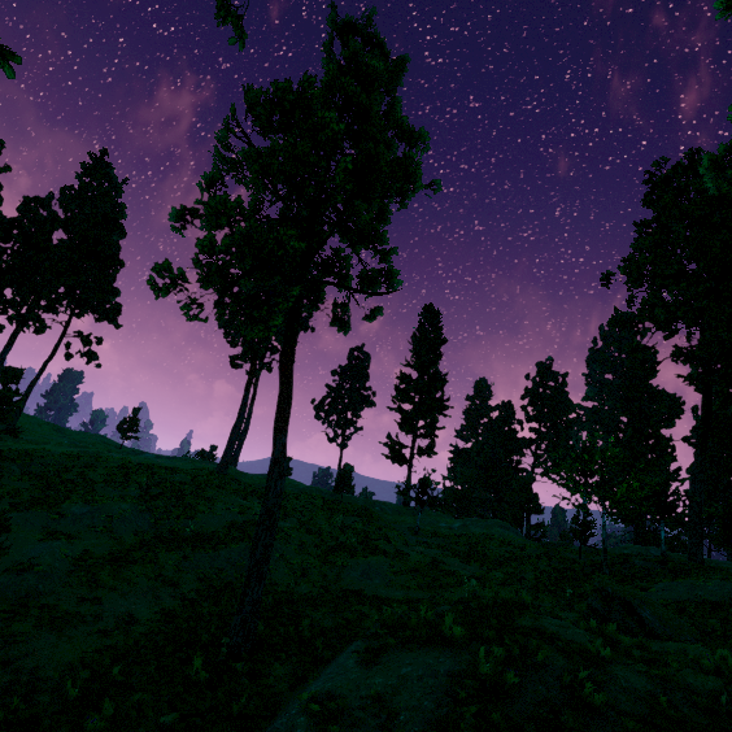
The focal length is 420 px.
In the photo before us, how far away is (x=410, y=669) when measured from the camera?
7.32 metres

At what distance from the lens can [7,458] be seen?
26.2m

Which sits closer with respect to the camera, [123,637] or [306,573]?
[123,637]

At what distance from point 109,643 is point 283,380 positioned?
8.50m

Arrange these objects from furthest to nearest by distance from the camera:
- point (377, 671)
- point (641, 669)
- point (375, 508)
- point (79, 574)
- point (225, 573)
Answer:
point (375, 508) > point (225, 573) > point (79, 574) > point (641, 669) > point (377, 671)

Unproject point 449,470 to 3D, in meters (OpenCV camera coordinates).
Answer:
(13.94, 17.53, 69.33)

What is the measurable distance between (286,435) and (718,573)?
85.0 ft

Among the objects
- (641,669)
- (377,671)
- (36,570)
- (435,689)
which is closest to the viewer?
(435,689)

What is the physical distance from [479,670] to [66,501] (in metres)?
21.8

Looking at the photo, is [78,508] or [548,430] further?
[548,430]

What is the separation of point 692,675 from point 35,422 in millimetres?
70277

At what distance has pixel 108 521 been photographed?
63.7 feet

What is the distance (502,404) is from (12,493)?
59130 mm

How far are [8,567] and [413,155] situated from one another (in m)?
20.7

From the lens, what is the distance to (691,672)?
8042 mm

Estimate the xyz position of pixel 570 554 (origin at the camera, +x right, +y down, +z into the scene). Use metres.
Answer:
(14.72, 13.66, 30.02)

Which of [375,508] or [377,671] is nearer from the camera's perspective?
[377,671]

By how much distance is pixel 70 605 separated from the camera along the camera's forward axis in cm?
1270

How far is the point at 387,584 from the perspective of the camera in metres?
19.0

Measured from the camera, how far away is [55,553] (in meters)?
15.0

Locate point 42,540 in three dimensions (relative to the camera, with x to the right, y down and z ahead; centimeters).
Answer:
(-1334, 720, 1641)

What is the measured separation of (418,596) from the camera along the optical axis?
57.5 feet

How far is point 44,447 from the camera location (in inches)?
1288
